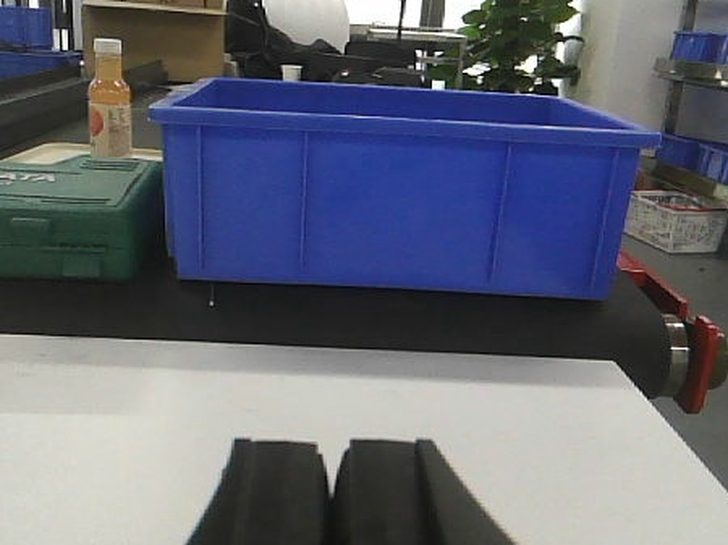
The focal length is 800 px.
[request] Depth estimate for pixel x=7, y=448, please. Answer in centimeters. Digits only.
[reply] 55.4
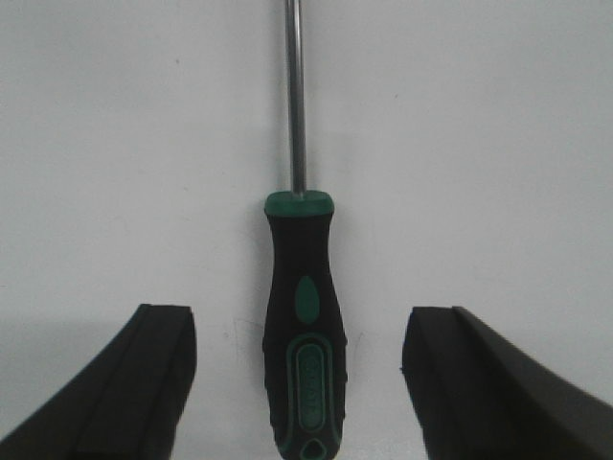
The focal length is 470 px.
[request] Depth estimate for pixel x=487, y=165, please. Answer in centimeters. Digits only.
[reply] 19.7
